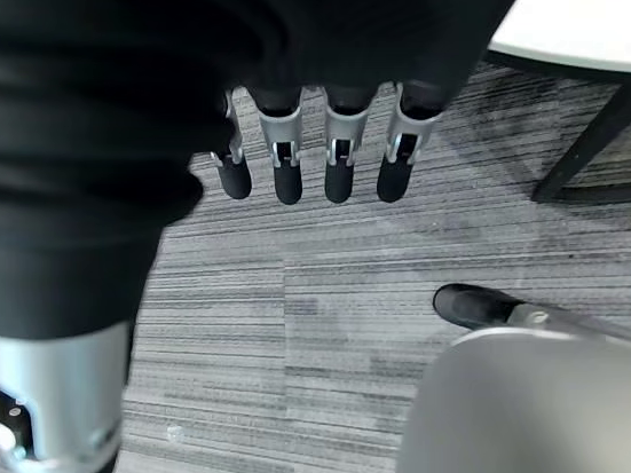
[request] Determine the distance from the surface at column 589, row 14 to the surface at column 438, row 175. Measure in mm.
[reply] 349 mm
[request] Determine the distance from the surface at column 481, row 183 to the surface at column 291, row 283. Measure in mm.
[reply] 319 mm
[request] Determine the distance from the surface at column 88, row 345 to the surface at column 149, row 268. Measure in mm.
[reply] 17 mm
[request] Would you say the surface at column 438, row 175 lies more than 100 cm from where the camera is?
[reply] no
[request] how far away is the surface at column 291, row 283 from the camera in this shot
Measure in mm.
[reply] 597 mm
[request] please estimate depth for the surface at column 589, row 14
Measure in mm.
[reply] 198 mm
